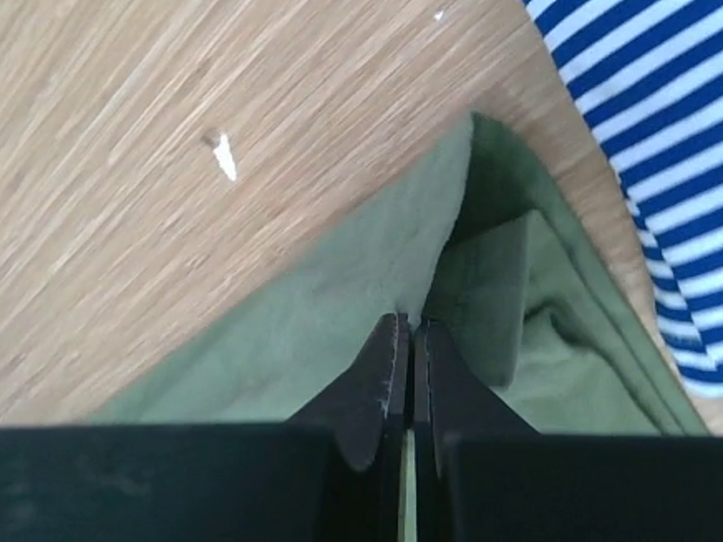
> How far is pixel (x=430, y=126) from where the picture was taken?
Approximately 23.4 cm.
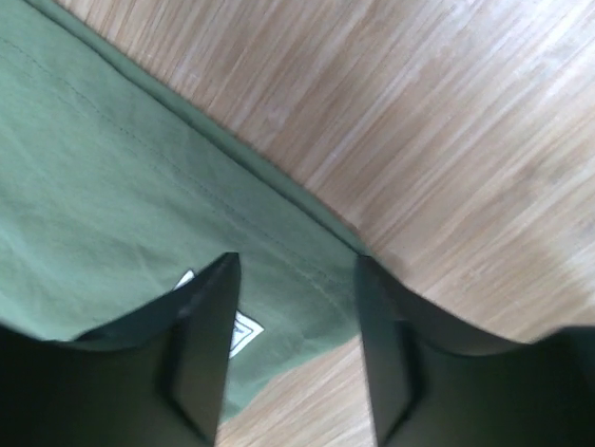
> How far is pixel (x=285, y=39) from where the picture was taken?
Approximately 12.0 cm.
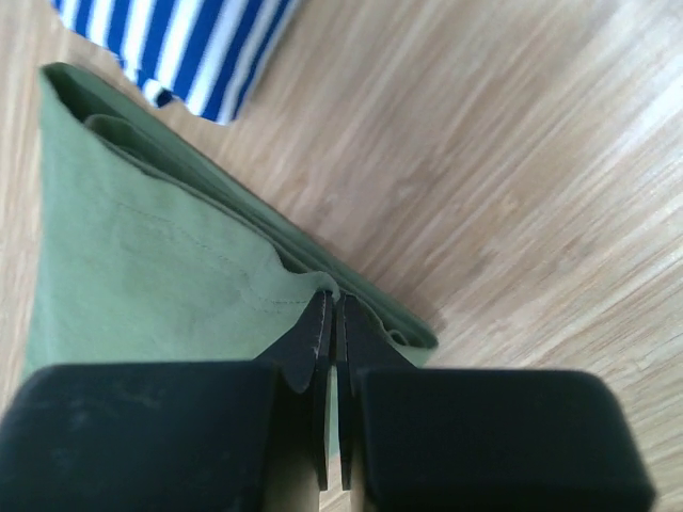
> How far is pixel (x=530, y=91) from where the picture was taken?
Approximately 11.1 cm.
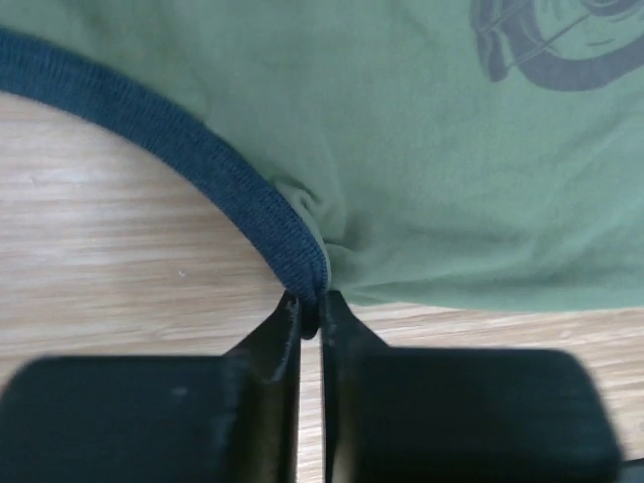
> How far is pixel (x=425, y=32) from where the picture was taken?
Approximately 13.0 cm.
